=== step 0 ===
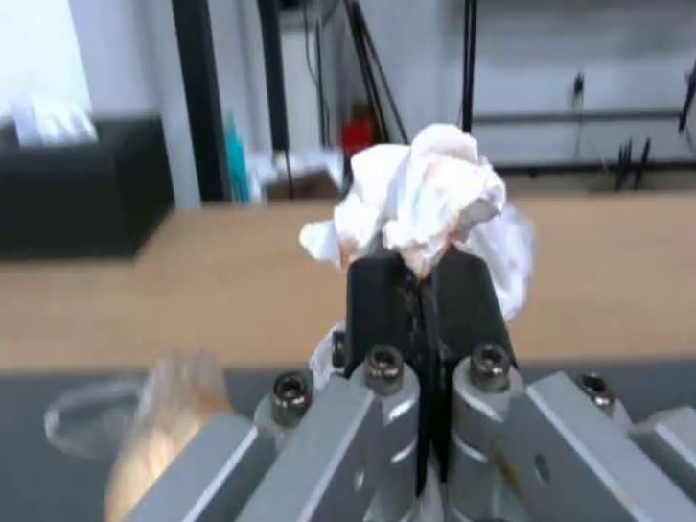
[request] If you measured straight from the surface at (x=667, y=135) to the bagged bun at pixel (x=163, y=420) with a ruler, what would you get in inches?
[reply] Approximately 119.0 in
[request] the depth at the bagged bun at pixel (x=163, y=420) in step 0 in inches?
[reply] Approximately 9.9 in
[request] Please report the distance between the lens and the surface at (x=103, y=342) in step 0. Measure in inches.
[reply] Approximately 16.2 in
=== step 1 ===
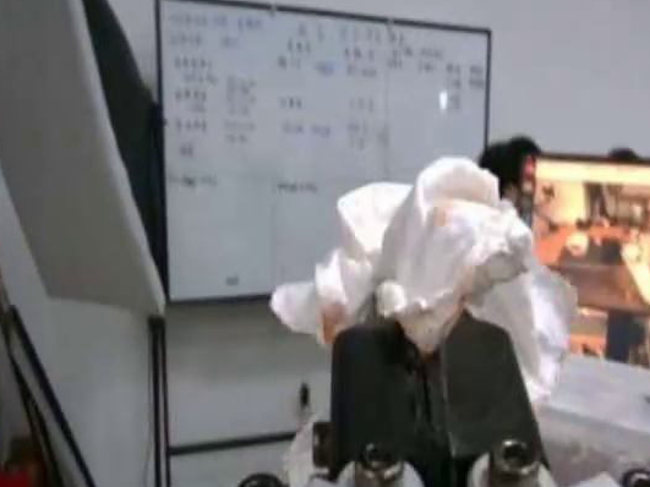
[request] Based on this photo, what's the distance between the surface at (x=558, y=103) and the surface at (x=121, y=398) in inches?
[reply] Approximately 94.2 in
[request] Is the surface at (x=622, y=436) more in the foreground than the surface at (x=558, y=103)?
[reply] Yes
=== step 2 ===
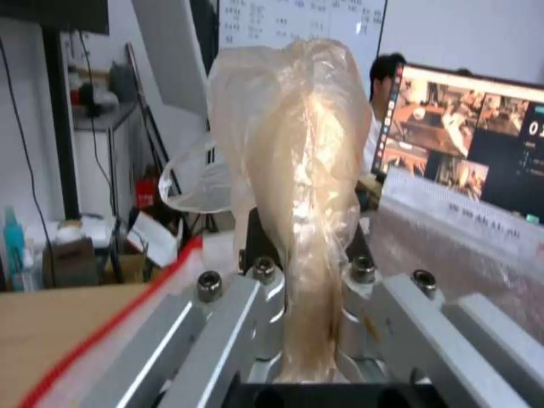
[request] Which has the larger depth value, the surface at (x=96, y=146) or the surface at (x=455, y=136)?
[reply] The surface at (x=96, y=146)
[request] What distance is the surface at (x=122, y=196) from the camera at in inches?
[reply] Approximately 73.0 in
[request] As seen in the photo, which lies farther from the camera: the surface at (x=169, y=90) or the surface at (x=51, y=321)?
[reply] The surface at (x=169, y=90)
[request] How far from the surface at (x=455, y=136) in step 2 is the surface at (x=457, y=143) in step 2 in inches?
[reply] Approximately 0.8 in
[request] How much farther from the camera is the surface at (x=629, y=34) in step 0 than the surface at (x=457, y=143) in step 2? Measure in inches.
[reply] 55.4 in
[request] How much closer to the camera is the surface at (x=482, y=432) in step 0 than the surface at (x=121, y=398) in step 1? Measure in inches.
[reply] 102.0 in
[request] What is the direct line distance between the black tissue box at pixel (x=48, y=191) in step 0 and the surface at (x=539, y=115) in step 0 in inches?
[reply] Approximately 101.8 in
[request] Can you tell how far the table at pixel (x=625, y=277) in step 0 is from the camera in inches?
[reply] Approximately 17.3 in
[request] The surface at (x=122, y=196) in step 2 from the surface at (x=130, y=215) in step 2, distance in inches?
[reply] Approximately 10.9 in
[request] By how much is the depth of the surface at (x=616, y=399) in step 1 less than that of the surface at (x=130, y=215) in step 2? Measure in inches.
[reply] 73.2 in
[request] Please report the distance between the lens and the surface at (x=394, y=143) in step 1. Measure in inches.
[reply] Approximately 110.2 in
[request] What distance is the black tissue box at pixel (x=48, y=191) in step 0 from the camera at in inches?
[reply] Approximately 19.2 in
